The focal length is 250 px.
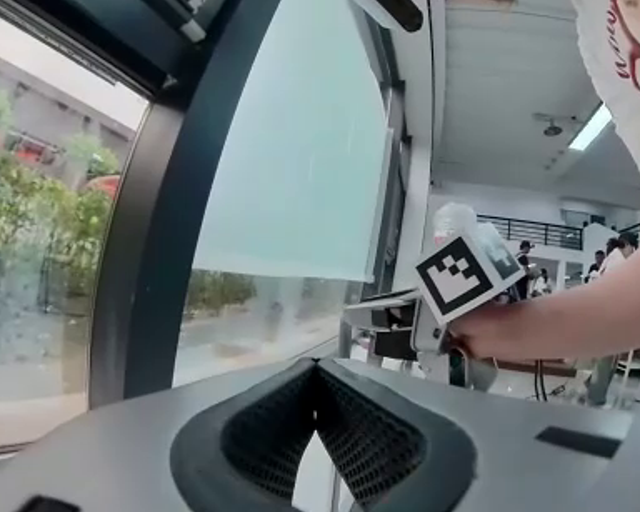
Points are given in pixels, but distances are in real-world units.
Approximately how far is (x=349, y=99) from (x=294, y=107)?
52.1cm

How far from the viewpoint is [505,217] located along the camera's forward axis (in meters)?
3.872

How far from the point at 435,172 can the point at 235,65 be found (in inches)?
185.86

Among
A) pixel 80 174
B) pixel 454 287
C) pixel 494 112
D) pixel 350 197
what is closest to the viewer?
pixel 454 287

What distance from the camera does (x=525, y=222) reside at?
3757 mm

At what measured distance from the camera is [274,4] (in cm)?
32.7

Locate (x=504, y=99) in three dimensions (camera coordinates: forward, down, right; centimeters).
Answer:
(215.0, -172.2, 210.9)

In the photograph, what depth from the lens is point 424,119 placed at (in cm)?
247.5

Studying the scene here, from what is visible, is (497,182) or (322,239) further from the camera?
(497,182)

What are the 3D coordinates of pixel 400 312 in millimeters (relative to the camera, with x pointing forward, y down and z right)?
(264, 62, 87)

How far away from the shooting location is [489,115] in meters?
2.481

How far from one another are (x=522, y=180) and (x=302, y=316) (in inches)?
191.80

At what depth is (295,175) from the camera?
2.428 feet

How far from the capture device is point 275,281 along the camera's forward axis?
760 mm

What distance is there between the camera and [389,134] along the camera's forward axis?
188.0cm

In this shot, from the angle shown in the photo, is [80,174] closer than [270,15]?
Yes

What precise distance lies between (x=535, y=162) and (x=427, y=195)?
2.295m

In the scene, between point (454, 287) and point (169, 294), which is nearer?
point (454, 287)

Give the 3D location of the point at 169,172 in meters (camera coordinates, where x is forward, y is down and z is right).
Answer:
(0.255, -0.095, -0.177)

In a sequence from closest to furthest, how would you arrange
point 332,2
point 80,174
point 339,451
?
point 339,451
point 80,174
point 332,2

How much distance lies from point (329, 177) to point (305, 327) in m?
0.635

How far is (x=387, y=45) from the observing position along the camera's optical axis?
5.216ft

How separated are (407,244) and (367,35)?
203.7 centimetres
